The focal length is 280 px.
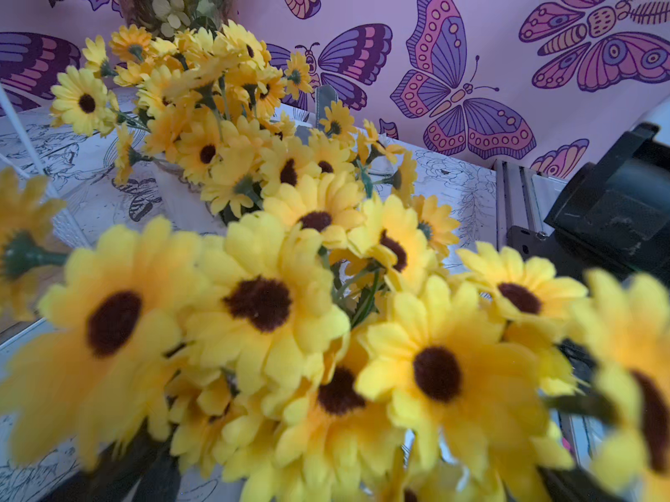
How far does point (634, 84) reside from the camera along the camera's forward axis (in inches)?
15.66

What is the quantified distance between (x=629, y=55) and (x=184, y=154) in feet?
1.896

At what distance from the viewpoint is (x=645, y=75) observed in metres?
0.389

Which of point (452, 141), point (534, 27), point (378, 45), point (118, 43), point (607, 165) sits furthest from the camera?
point (452, 141)

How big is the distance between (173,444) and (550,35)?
0.588 meters

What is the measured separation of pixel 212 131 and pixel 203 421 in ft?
0.478

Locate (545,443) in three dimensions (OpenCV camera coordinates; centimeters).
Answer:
(4.6, 3.9, 6.2)

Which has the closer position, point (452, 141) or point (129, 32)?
point (129, 32)

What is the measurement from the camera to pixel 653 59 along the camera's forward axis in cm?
37.7

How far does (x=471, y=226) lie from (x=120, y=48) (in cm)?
41.8

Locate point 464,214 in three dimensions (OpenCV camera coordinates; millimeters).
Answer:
(179, -48, 389)

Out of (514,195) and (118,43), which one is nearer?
(118,43)

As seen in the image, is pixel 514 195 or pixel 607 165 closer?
pixel 607 165

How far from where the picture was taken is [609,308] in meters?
0.071

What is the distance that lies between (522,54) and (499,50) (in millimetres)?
34

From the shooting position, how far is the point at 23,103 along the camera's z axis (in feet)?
1.441

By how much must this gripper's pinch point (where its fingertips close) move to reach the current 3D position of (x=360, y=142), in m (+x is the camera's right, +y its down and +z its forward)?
(0.017, -0.117, 0.091)

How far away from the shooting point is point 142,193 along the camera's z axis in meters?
0.330

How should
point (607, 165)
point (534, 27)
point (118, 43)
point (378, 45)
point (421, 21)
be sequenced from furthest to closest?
point (378, 45), point (421, 21), point (534, 27), point (118, 43), point (607, 165)

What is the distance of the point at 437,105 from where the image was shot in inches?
20.00

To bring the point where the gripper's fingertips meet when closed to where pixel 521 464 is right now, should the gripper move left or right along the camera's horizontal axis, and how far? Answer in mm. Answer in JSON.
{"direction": "right", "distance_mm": 41}

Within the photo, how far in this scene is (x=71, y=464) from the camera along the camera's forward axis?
6.32 inches

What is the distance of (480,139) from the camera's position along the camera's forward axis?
0.513m

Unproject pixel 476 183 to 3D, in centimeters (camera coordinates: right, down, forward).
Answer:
(22.9, -10.3, 45.5)

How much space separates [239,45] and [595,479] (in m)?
0.276

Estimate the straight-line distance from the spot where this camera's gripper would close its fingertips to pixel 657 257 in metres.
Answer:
0.245

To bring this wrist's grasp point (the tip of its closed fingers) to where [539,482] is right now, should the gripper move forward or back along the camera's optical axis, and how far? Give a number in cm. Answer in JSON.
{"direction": "back", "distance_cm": 3.4}
